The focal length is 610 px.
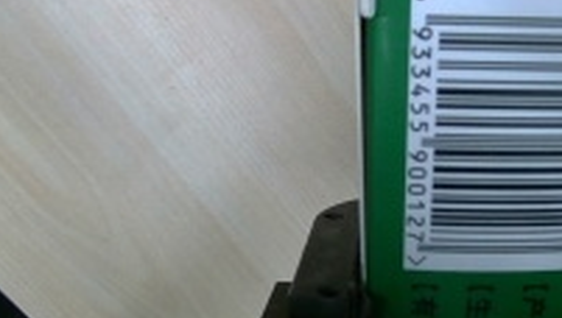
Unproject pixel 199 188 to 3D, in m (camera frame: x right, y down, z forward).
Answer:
(-0.035, 0.014, 0.286)

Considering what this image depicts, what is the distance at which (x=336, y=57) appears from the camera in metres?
0.26

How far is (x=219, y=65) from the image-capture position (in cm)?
26.9

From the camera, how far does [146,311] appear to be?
1.009 feet

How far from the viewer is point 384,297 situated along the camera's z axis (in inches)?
3.06

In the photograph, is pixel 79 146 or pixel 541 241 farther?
pixel 79 146

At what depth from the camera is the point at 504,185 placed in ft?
0.23

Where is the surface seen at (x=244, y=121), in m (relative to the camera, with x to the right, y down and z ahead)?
(-0.014, -0.016, 0.274)

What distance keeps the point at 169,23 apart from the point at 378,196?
20.9 cm

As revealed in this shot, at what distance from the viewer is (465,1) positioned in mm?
66

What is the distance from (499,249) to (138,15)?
0.732ft

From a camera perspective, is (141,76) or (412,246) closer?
(412,246)

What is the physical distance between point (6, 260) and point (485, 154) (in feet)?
0.94

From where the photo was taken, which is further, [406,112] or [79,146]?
[79,146]

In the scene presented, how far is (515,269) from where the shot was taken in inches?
2.90

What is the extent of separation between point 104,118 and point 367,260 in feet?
0.74

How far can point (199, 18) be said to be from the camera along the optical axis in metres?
0.26

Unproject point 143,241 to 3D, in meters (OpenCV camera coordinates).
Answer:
(-0.062, 0.039, 0.297)

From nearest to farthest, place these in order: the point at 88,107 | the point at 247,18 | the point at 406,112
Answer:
1. the point at 406,112
2. the point at 247,18
3. the point at 88,107

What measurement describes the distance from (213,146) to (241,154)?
13 millimetres

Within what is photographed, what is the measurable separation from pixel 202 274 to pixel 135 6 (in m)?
0.12

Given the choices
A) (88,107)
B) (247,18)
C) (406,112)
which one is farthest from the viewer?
(88,107)

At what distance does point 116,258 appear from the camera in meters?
0.30
